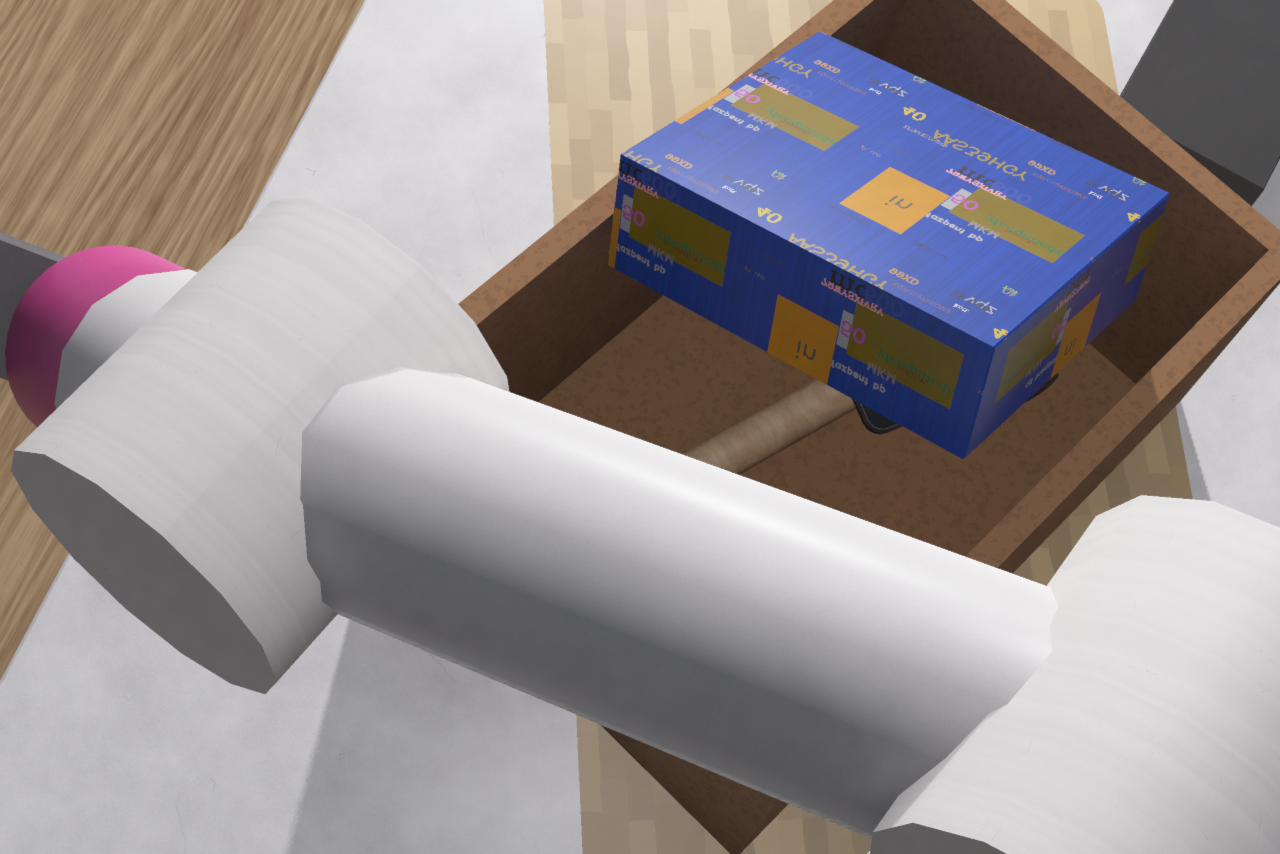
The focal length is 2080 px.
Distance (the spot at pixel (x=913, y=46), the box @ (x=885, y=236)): 253 mm.
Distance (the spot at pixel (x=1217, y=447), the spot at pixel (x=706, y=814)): 377 mm.
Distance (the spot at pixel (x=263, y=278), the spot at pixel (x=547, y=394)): 595 mm.
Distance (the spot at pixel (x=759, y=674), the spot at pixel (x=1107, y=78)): 890 mm.
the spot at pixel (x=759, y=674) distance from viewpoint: 475 mm.
